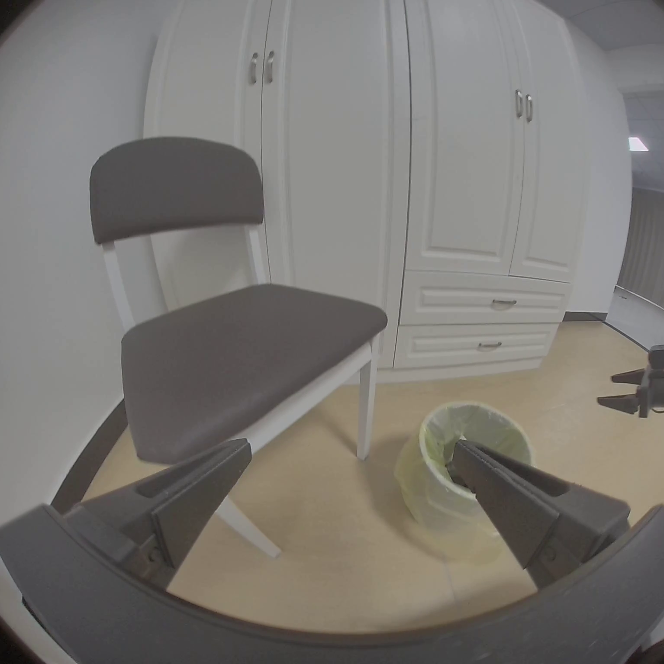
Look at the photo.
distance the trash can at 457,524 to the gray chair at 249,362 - 40 centimetres
